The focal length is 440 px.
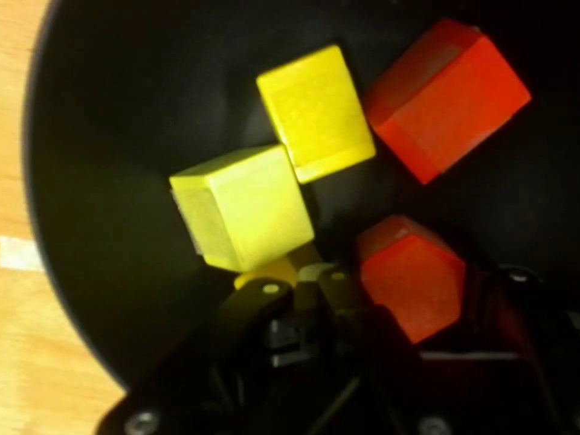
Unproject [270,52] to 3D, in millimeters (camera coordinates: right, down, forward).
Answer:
(-7, -60, 162)

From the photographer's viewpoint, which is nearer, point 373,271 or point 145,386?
point 145,386

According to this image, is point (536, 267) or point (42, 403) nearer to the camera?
point (536, 267)

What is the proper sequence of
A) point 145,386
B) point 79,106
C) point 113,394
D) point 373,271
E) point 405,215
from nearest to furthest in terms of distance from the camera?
point 145,386 → point 79,106 → point 373,271 → point 405,215 → point 113,394

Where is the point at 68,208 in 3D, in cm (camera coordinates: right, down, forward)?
(-6.2, -0.3, 13.0)

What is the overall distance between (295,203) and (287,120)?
28 millimetres

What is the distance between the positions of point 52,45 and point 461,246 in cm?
13.7

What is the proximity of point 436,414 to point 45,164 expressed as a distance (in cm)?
10.8

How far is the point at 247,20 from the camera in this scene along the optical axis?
0.505 feet

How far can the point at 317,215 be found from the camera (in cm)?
17.7

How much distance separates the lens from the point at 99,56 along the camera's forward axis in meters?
0.124

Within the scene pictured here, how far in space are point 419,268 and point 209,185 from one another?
7.4cm

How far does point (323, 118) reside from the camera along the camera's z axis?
5.84 inches

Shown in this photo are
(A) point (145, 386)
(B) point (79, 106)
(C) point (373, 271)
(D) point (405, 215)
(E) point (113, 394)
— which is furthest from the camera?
(E) point (113, 394)

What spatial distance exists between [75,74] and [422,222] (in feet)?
0.420

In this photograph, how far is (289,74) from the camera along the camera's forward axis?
0.145 m

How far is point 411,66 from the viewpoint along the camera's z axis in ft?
0.482

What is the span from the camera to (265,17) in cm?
15.6

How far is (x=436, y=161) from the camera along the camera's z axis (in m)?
0.141

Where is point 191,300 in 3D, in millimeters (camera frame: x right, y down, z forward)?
(-36, 30, 164)

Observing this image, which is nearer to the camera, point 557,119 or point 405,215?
point 557,119

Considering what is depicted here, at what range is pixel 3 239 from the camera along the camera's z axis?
18.5 centimetres

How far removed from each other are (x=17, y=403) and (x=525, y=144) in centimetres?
23.8
